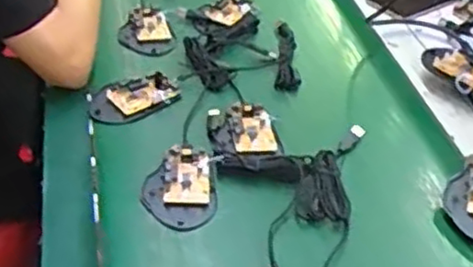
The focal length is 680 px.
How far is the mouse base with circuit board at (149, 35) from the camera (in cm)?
92.0
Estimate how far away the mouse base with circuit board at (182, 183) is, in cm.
68.1
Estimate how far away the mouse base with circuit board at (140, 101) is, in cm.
79.6
